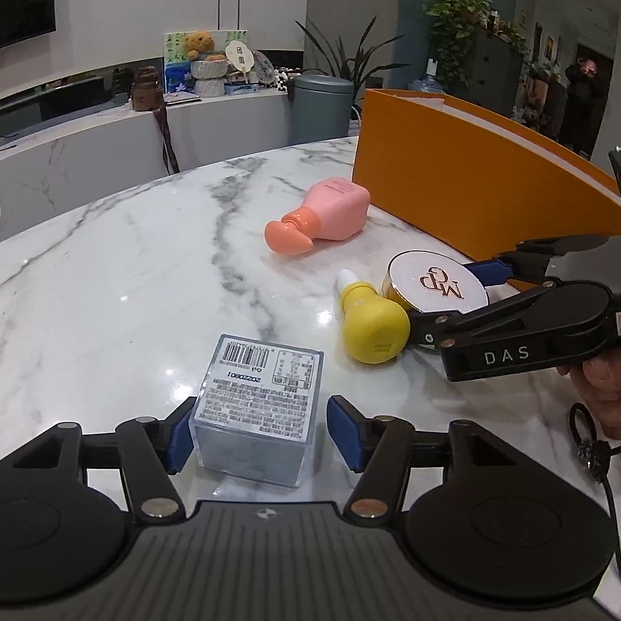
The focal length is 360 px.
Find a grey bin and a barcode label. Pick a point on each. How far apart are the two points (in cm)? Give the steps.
Grey bin: pixel (321, 105), depth ≈ 118.8 cm
Barcode label: pixel (259, 406), depth ≈ 12.5 cm
Difference in the image plane ≈ 88.1 cm
Depth difference = 118.8 - 12.5 = 106.3 cm
Total distance = √(difference in the image plane² + depth difference²) = √(88.1² + 106.3²) = 138.1 cm
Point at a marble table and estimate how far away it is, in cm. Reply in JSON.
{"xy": [73, 296], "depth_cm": 23.5}
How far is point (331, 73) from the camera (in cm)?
150.6
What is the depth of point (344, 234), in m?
0.281
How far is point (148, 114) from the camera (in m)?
1.037
